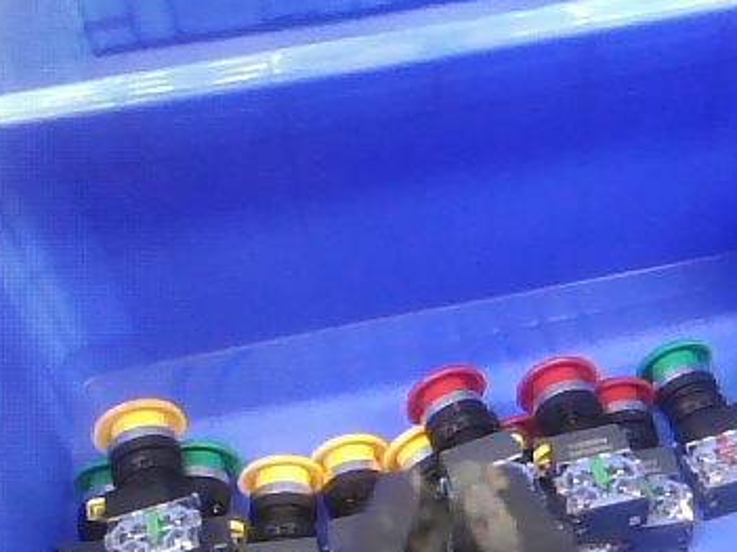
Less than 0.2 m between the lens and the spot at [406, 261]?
no

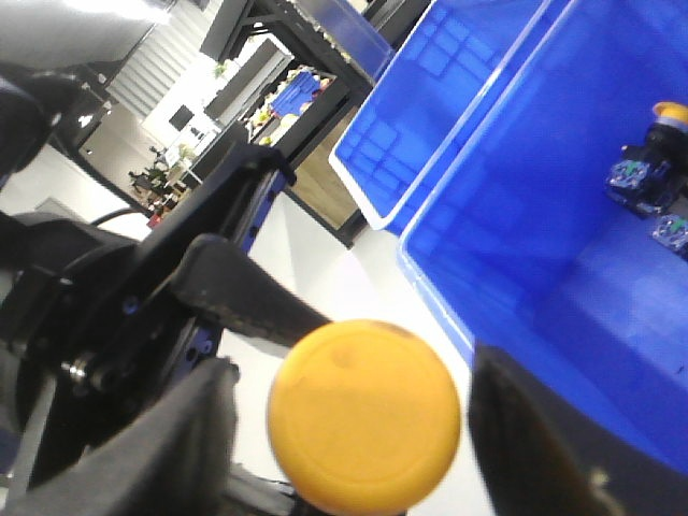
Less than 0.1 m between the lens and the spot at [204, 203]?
no

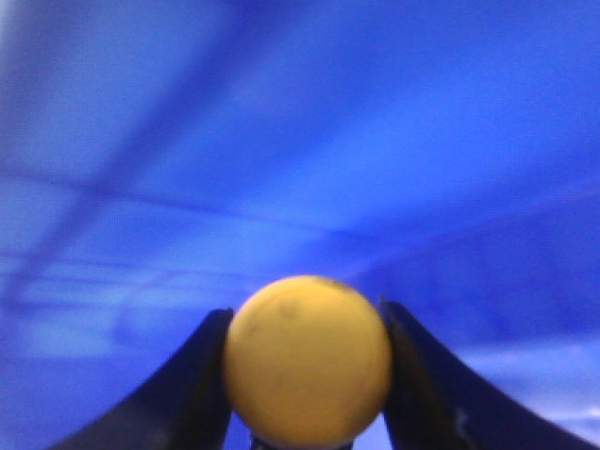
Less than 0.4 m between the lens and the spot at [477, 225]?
yes

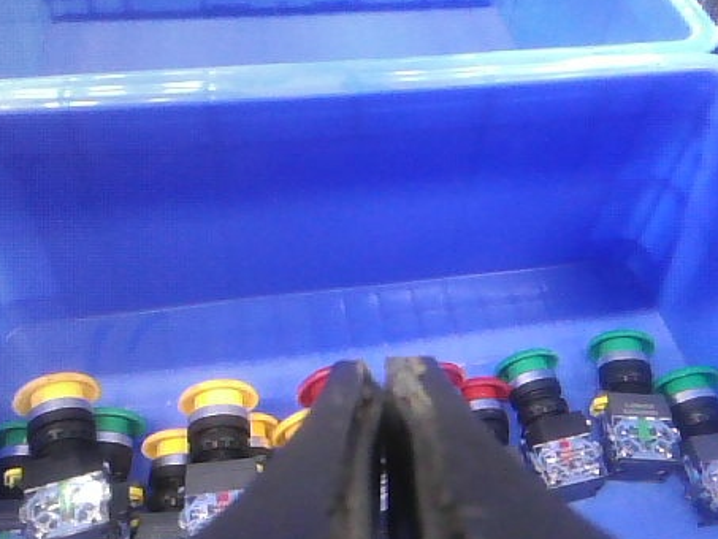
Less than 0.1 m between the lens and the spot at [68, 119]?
no

